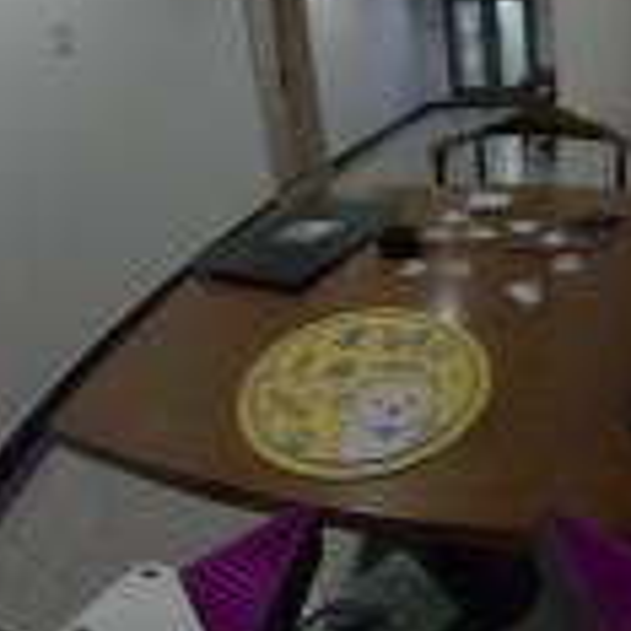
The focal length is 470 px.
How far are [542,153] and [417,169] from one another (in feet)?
4.697

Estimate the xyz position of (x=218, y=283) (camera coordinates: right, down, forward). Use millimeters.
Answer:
(-141, -47, 669)

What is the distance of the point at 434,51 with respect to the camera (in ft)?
19.522

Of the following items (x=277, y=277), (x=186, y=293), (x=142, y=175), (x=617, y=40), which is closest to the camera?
(x=277, y=277)

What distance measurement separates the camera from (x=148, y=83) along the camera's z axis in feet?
6.736

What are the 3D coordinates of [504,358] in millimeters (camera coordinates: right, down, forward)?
(166, 38, 394)

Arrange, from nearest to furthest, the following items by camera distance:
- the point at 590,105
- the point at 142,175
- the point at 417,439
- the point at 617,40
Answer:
the point at 417,439
the point at 617,40
the point at 590,105
the point at 142,175

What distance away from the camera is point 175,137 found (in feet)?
7.615

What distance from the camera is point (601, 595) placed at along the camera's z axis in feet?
0.250

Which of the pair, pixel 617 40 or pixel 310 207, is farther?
pixel 617 40

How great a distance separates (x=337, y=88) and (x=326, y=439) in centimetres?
419.4

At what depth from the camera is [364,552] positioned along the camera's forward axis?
1.054 m

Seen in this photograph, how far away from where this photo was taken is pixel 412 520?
0.921 ft

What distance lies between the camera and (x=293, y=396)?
41.1 cm

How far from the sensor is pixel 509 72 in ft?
18.595

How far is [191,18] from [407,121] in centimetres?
419.8

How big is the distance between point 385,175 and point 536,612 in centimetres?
349.5

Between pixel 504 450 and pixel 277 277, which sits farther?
pixel 277 277

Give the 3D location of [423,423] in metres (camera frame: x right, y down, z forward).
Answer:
(0.081, 0.083, 0.349)

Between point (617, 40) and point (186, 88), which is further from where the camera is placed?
point (186, 88)

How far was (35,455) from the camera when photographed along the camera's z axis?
1642 mm

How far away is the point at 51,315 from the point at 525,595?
194.8 centimetres

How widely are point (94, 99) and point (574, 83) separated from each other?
2.003 m
